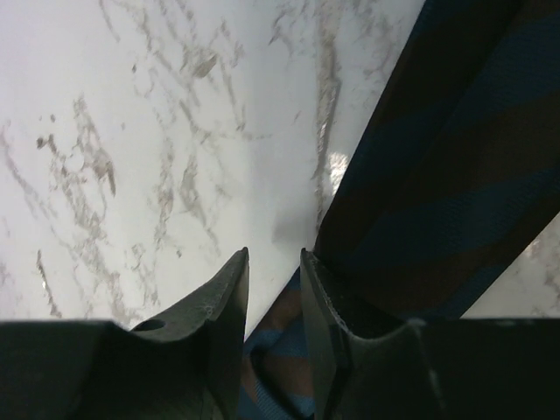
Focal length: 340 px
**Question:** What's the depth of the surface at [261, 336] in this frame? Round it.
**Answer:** 0.17 m

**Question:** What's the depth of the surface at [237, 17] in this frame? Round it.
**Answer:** 0.14 m

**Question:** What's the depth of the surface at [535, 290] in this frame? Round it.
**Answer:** 0.12 m

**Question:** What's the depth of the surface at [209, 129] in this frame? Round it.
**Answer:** 0.16 m

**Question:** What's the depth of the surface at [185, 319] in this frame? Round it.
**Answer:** 0.08 m

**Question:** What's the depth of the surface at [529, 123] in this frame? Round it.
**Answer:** 0.10 m

